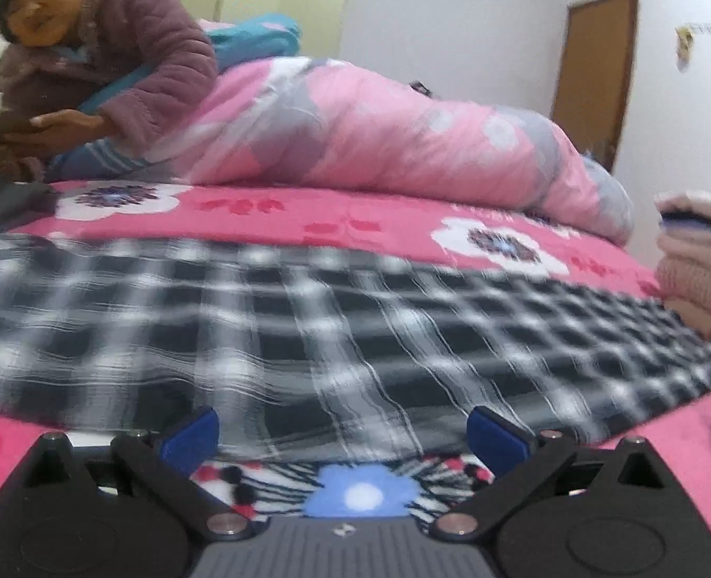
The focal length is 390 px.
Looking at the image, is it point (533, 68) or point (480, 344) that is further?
point (533, 68)

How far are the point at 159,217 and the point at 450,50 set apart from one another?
7.900 ft

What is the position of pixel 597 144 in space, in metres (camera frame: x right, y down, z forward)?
(1.396, -0.857, 1.852)

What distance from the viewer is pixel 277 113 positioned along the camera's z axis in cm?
61.9

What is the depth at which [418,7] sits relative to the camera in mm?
2047

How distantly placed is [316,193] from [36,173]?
21.63 inches

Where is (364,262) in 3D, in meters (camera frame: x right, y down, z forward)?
(0.009, -0.026, 0.385)

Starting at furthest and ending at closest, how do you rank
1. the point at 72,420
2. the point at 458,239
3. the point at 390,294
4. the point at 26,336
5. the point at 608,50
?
the point at 608,50 → the point at 458,239 → the point at 390,294 → the point at 26,336 → the point at 72,420

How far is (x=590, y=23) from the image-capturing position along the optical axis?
1782 mm

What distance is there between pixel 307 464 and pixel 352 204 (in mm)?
540

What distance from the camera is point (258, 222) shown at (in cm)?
49.7

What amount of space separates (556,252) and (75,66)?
0.962 meters

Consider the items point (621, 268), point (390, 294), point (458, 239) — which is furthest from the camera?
point (621, 268)

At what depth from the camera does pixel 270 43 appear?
2.322 feet

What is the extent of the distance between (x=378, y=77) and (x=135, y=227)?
1.938 feet

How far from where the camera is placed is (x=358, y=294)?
12.30 inches

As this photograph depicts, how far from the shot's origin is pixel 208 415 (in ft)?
0.402

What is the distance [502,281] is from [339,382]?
281 mm

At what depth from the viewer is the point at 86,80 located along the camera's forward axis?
53.4 cm

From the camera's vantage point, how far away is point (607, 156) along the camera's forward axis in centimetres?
177.8

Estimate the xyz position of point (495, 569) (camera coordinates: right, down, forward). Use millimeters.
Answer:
(23, 44, 48)

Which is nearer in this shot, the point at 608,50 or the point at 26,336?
the point at 26,336

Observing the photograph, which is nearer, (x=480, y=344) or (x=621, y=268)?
(x=480, y=344)
